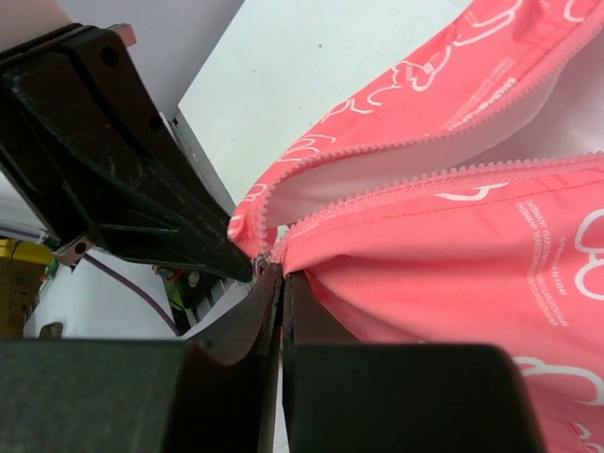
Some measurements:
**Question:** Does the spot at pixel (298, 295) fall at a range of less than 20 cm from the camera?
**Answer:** yes

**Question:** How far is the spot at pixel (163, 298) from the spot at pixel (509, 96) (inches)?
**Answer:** I get 18.5 in.

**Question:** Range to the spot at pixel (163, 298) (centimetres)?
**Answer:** It's 52.4 cm away.

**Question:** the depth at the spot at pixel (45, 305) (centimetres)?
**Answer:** Its depth is about 84.3 cm.

